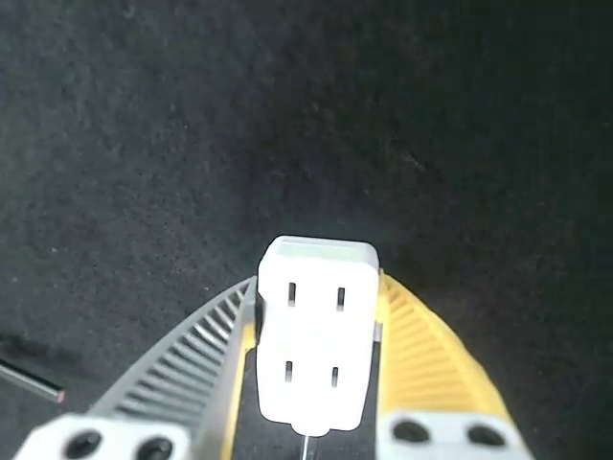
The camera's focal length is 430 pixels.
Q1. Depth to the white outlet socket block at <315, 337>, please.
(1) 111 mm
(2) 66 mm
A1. 1

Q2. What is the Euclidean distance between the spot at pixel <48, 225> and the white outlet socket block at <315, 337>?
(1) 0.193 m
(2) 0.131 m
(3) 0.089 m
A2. 3

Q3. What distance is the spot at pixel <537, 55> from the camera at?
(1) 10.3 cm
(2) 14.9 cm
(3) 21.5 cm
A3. 1

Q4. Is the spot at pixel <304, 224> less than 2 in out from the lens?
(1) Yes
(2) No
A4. 2

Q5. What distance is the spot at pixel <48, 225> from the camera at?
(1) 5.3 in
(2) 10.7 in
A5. 1

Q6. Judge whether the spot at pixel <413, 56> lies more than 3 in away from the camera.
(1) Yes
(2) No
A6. 1

